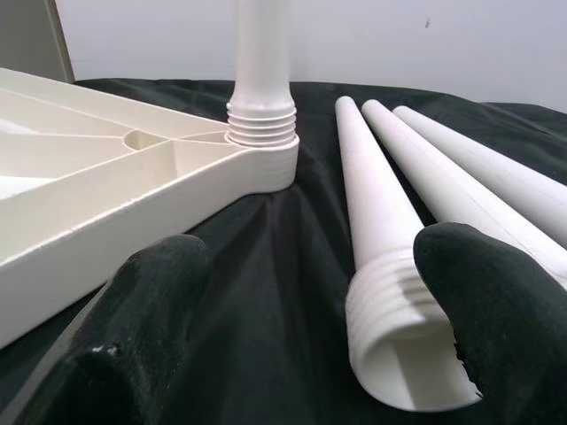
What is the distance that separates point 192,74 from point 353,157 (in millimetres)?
398

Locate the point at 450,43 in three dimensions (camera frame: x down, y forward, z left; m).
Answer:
(-0.249, 0.551, -0.256)

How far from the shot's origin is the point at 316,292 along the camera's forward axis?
0.541 feet

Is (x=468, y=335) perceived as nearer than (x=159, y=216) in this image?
Yes

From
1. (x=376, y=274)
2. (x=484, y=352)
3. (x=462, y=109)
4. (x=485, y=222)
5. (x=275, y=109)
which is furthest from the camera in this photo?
(x=462, y=109)

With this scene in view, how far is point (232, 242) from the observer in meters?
0.20

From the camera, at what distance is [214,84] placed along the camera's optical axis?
1.758 feet

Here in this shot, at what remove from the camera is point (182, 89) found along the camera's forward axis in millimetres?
511

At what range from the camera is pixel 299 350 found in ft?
0.45

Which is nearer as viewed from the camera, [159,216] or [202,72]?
[159,216]

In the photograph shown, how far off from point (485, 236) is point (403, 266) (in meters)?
0.03

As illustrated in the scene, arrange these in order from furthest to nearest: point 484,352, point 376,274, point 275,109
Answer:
point 275,109, point 376,274, point 484,352

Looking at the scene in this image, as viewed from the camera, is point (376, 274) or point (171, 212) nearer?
point (376, 274)

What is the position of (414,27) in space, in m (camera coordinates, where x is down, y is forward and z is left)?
(-0.269, 0.540, -0.196)

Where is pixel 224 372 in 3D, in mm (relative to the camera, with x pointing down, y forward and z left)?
(59, 126, 21)

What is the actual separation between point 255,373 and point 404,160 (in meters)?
0.20

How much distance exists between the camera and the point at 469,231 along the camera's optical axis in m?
0.09

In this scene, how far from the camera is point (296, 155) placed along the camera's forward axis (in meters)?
0.27

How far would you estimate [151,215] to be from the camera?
0.18 meters

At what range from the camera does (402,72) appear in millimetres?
569

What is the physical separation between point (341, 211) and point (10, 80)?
423mm

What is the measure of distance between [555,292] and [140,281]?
7.6 cm

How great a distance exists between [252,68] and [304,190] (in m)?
0.09
